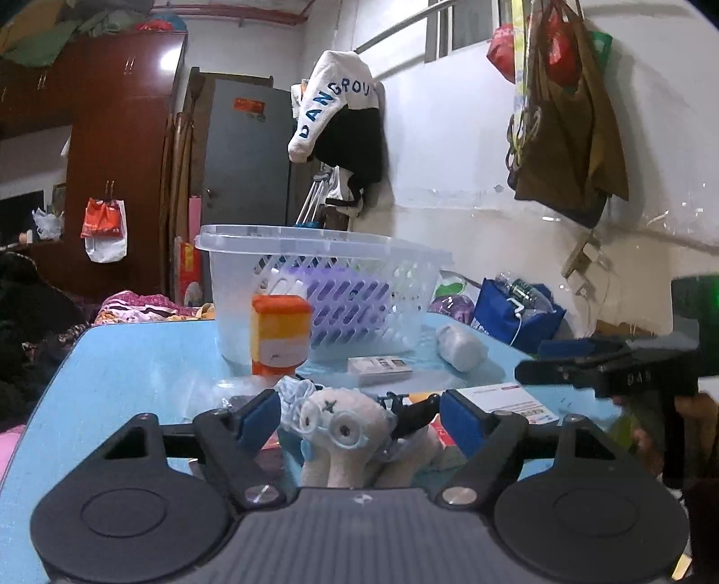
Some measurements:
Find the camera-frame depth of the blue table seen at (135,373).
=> 0.268 metres
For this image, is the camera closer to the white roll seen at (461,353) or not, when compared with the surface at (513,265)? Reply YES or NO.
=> YES
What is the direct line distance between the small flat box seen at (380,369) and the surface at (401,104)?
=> 1.444 metres
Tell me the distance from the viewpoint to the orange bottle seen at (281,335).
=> 0.265 metres
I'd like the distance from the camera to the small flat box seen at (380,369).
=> 0.325 metres
